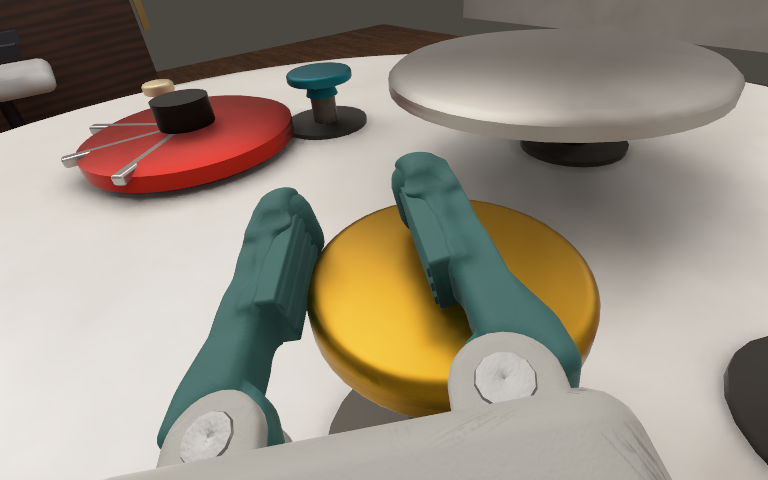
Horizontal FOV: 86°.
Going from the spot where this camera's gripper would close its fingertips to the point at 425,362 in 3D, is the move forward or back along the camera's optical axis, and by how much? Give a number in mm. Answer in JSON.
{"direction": "back", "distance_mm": 36}

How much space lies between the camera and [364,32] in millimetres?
4924

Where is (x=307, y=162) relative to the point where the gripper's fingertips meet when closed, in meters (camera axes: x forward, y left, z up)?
(0.287, 0.067, 0.066)

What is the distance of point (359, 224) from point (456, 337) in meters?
0.052

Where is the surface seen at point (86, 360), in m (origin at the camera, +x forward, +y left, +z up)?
(0.227, 0.163, -0.066)

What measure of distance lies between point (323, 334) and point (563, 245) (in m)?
0.069

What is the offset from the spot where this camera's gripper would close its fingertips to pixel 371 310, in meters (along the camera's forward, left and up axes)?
(-0.023, -0.005, -0.028)

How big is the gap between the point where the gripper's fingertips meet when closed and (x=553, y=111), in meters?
0.164

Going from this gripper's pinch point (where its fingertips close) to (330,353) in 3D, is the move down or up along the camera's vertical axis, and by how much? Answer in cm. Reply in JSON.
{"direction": "down", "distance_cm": 3.6}

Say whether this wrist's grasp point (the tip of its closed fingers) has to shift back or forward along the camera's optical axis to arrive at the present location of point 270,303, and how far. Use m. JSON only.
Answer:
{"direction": "back", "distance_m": 0.031}

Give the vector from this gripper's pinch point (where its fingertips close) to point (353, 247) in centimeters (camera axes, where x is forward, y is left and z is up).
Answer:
(-0.3, 0.0, -1.3)

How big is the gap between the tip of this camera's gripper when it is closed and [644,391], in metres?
0.165

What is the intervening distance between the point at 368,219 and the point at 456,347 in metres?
0.055

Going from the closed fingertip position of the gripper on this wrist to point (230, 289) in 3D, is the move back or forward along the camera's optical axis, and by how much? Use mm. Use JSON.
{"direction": "back", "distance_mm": 24}

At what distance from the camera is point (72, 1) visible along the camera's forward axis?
2351 millimetres

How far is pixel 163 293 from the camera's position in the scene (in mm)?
267

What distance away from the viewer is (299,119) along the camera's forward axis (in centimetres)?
49.5

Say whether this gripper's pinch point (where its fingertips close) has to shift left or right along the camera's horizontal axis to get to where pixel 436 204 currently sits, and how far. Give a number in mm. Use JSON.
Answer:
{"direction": "right", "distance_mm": 21}

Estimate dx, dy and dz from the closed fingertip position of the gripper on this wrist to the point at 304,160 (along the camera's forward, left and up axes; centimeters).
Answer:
(29.1, 7.1, 6.9)

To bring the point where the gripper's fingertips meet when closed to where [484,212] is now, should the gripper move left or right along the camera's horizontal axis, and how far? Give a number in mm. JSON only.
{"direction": "right", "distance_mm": 40}
